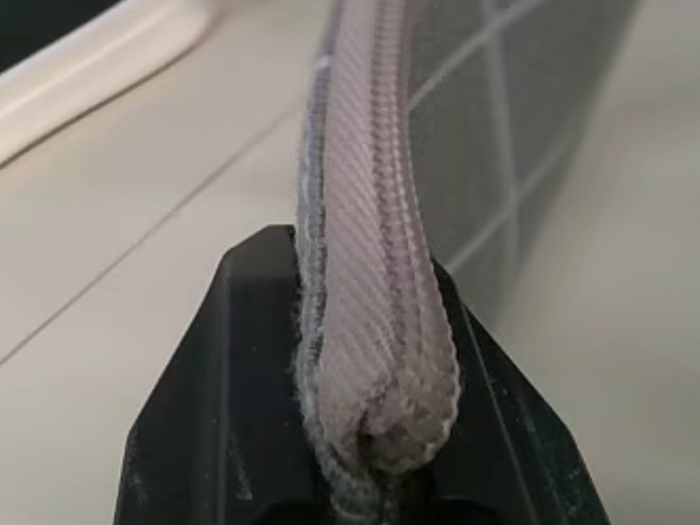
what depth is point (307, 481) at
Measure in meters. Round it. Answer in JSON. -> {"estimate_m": 0.06}
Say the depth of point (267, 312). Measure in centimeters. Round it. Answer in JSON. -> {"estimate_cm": 7}
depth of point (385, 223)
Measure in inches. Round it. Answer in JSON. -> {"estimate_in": 3}
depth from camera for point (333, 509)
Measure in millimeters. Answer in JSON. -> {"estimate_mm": 62}
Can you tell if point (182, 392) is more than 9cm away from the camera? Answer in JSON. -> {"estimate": false}
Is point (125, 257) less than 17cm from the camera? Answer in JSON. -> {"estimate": false}
